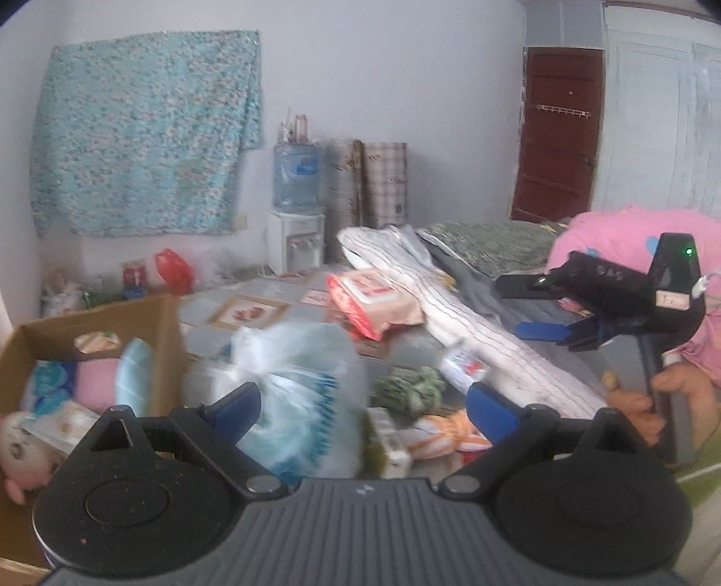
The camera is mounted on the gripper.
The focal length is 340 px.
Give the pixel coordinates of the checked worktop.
No checked worktop visible.
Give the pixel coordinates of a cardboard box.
x=90, y=334
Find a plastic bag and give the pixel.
x=298, y=397
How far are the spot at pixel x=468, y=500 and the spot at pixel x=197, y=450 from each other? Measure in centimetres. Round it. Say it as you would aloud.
Six centimetres.
